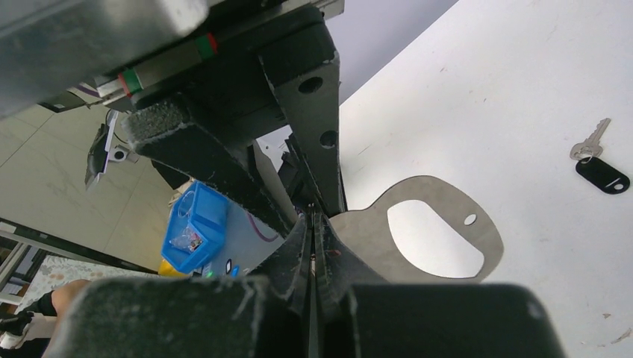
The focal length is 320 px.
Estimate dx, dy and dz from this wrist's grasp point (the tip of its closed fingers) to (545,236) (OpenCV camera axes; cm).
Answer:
(23.1, 3.7, 17.1)

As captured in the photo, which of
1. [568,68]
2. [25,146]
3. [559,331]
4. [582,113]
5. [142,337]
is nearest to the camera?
[142,337]

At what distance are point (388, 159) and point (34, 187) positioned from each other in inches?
106.75

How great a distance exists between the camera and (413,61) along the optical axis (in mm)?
653

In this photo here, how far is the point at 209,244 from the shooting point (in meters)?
0.855

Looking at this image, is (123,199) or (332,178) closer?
(332,178)

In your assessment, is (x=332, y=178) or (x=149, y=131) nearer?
(x=149, y=131)

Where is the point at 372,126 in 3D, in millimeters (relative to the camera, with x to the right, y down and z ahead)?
(111, -110, 641)

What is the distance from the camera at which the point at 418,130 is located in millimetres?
537

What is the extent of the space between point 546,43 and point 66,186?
2.947 m

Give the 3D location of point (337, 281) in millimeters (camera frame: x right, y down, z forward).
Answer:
(5, 23, 75)

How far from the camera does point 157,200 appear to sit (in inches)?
112.76

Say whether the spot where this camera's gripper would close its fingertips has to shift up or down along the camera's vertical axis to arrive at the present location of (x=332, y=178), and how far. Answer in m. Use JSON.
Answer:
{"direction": "up", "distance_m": 0.019}

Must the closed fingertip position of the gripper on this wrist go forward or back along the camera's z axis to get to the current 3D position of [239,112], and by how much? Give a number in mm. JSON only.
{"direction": "back", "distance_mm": 30}

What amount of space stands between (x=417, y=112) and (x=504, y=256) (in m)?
0.300

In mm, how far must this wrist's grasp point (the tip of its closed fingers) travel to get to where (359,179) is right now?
447

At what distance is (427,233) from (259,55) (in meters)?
0.381

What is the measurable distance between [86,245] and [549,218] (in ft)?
9.198

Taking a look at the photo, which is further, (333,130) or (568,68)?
(568,68)

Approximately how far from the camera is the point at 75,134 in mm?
2592

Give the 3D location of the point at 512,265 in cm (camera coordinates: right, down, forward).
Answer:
(20.1, 8.7, 32.9)

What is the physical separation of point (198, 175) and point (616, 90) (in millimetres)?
434

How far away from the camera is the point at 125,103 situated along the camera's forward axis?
0.310 feet

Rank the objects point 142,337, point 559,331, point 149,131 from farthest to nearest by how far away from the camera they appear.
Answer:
point 559,331, point 149,131, point 142,337

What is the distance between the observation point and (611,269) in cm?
27.2

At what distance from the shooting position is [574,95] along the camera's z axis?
0.370m

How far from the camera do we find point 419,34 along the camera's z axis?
2.342 ft
